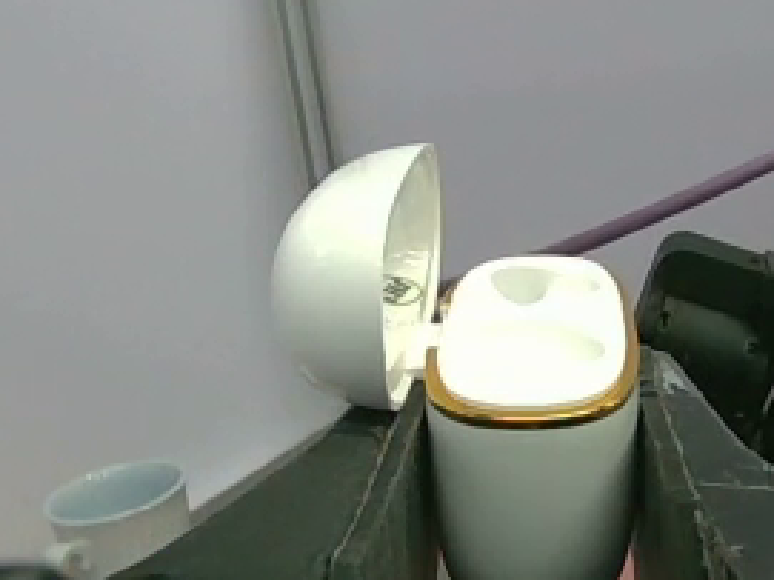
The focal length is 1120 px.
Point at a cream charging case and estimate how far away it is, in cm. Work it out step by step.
Position in the image: (529, 364)
Edges: (347, 167), (624, 558)
Span in the image = sqrt((624 - 347)**2 + (558 - 167)**2) = 479 px
Actual span ~ 5.2 cm
Distance from the camera = focal length * actual span / span in the image = 1120 * 5.2 / 479 = 12.2 cm
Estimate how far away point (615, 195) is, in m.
0.902
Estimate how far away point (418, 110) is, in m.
0.977
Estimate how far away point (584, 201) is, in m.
0.917
